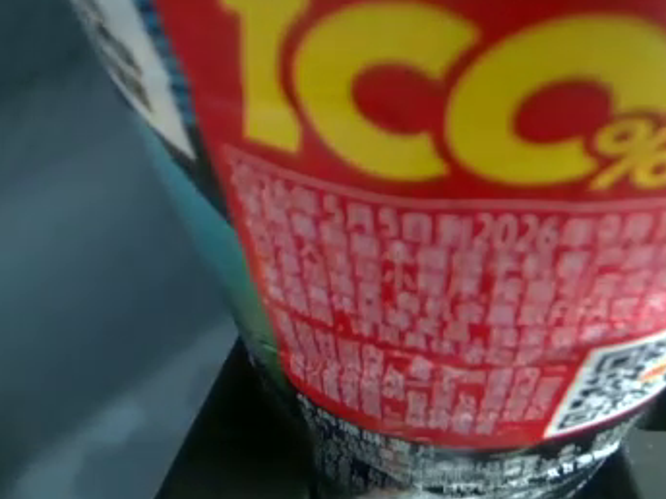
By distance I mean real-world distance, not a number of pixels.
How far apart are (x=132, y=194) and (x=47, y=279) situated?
70 millimetres

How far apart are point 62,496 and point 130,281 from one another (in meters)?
0.114

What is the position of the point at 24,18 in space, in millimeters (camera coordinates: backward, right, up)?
(-357, -161, 122)

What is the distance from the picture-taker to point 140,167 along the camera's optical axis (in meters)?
0.407

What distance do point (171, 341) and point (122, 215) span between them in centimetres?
8.9

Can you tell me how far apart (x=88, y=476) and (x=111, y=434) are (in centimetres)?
2.1

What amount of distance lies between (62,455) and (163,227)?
135 mm

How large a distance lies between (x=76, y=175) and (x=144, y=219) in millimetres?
55

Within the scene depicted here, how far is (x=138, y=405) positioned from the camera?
321 millimetres

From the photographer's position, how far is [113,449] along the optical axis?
0.308 m

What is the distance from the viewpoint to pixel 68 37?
38.3 cm

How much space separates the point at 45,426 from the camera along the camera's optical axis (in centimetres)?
31.4

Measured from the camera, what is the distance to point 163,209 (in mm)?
389

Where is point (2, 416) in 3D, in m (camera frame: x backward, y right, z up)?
(-0.316, -0.155, -0.079)

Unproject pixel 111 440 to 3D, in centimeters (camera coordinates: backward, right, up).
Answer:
(-31.0, -10.3, -9.0)

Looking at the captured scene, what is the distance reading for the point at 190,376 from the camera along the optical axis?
330mm

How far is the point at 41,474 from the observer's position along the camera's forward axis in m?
0.301

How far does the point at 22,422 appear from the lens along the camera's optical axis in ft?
1.033
